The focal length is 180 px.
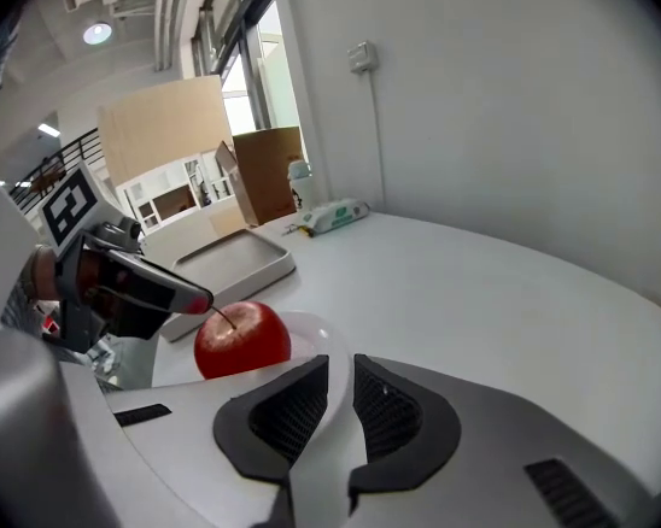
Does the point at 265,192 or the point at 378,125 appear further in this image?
the point at 265,192

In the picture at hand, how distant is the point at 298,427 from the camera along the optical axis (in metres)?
0.070

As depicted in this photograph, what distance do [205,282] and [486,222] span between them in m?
0.677

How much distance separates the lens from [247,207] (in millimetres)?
837

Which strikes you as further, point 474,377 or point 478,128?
point 478,128

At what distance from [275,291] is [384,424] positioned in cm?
24.7

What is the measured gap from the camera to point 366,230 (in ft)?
1.408

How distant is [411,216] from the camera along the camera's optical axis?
0.547m

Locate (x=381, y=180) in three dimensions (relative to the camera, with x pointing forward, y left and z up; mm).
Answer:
(574, -172, 285)

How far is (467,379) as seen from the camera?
11.6 centimetres

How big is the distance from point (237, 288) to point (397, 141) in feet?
1.856

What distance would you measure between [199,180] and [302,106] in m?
3.305

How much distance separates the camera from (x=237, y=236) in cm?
57.1

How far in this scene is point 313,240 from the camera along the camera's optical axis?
43.8 cm

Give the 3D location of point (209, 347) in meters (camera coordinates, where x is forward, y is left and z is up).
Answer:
(0.116, 0.092, -0.063)

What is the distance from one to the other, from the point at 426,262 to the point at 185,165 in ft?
12.315

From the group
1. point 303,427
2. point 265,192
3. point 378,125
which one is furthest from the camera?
point 265,192

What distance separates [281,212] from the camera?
2.881 ft

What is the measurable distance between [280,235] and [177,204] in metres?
3.286

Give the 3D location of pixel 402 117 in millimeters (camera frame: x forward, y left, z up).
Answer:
(415, -199, 416)

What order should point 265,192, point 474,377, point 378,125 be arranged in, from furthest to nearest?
1. point 265,192
2. point 378,125
3. point 474,377

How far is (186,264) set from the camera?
1.549 ft

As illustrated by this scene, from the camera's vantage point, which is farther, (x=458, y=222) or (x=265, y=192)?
(x=265, y=192)
